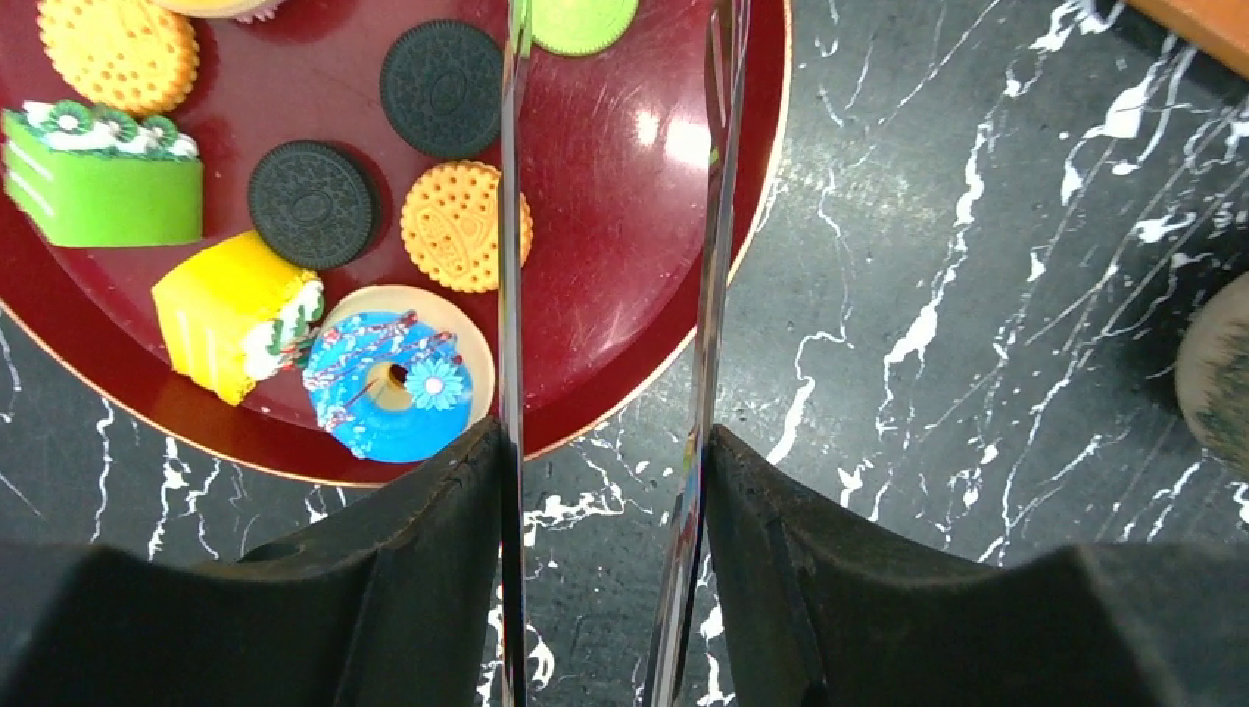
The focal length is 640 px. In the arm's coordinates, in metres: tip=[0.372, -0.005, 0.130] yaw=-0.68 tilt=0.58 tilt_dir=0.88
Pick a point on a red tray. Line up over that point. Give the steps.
Red tray: pixel (613, 124)
Going straight down, the gripper lands at: (603, 323)
Gap right in the image: about 0.004 m
Gap up in the image: about 0.075 m
Image right, in the arm's axes = (cos(yaw), sin(yaw)) = (cos(-0.68), sin(-0.68)) = (0.778, -0.629)
Image up, in the arm's axes = (-sin(yaw), cos(yaw)) = (0.629, 0.778)
Move = gap right * image right + gap up * image up = 0.004 * (0.778, -0.629) + 0.075 * (0.629, 0.778) = (0.050, 0.056) m
Target = tip + move = (0.372, -0.005) + (0.050, 0.056) = (0.422, 0.051) m
Length of the move = sqrt(0.050^2 + 0.056^2) = 0.075 m
Already lined up (within 0.02 m)? 0.075 >= 0.02, so no
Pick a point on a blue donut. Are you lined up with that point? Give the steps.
Blue donut: pixel (405, 435)
Going straight down, the gripper lands at: (603, 323)
Gap right in the image: about -0.074 m
Gap up in the image: about -0.036 m
Image right, in the arm's axes = (cos(yaw), sin(yaw)) = (cos(-0.68), sin(-0.68)) = (0.778, -0.629)
Image up, in the arm's axes = (-sin(yaw), cos(yaw)) = (0.629, 0.778)
Move = gap right * image right + gap up * image up = -0.074 * (0.778, -0.629) + (-0.036) * (0.629, 0.778) = (-0.080, 0.019) m
Target = tip + move = (0.372, -0.005) + (-0.080, 0.019) = (0.292, 0.014) m
Length of the move = sqrt((-0.080)^2 + 0.019^2) = 0.082 m
Lined up (within 0.02 m)? 0.082 >= 0.02, so no
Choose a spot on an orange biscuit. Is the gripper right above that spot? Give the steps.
Orange biscuit: pixel (118, 43)
Going straight down, the gripper lands at: (603, 323)
Gap right in the image: about -0.163 m
Gap up in the image: about 0.100 m
Image right, in the arm's axes = (cos(yaw), sin(yaw)) = (cos(-0.68), sin(-0.68)) = (0.778, -0.629)
Image up, in the arm's axes = (-sin(yaw), cos(yaw)) = (0.629, 0.778)
Move = gap right * image right + gap up * image up = -0.163 * (0.778, -0.629) + 0.100 * (0.629, 0.778) = (-0.064, 0.180) m
Target = tip + move = (0.372, -0.005) + (-0.064, 0.180) = (0.308, 0.175) m
Length of the move = sqrt((-0.064)^2 + 0.180^2) = 0.191 m
Lined up (within 0.02 m)? 0.191 >= 0.02, so no
